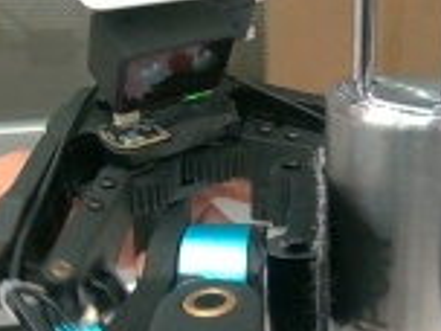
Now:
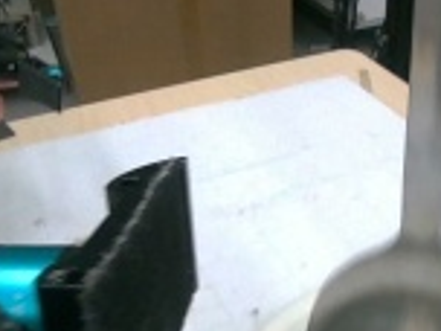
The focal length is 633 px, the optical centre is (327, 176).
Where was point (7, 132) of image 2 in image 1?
hidden
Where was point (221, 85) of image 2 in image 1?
out of view
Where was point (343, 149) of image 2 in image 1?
out of view
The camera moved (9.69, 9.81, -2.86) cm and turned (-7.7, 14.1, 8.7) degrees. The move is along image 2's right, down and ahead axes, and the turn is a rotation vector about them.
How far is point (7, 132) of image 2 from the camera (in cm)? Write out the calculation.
Match in image 1: hidden, so can't triangulate
Depth ~ 65.7 cm
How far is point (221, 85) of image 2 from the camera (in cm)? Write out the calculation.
Match in image 1: out of view, so can't triangulate
Depth ~ 74.9 cm
